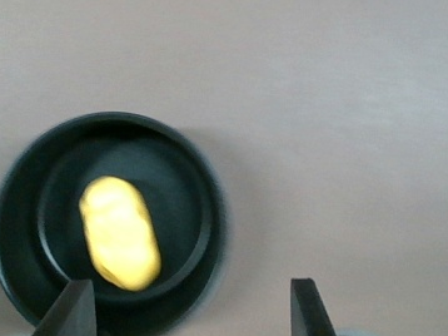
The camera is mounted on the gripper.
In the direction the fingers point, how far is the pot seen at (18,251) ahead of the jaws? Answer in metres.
0.21 m.
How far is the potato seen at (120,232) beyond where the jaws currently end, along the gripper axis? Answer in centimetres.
20 cm.
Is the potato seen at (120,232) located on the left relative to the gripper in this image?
Yes.
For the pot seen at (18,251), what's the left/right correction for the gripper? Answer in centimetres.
15 cm to the left.
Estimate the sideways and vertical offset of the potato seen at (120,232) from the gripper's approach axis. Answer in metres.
0.07 m to the left, 0.05 m down.
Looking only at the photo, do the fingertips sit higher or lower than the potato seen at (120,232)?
Lower.
